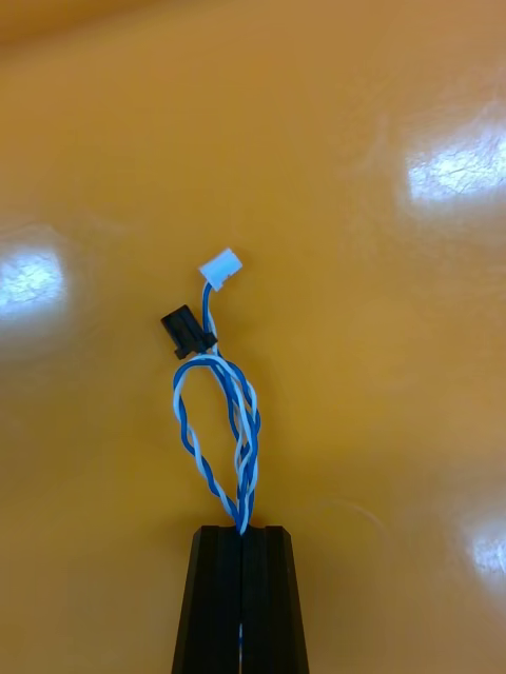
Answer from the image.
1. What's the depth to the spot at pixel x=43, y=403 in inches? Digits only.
4.0
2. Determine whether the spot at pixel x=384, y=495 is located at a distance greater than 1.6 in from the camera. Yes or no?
Yes.
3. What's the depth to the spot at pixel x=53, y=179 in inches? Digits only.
3.6
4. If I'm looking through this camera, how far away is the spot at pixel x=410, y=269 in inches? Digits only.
3.7
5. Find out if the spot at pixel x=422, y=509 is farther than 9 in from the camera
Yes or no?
No.
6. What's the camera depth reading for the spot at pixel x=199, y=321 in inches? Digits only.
3.8
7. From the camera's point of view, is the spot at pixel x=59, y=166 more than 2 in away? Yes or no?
Yes.
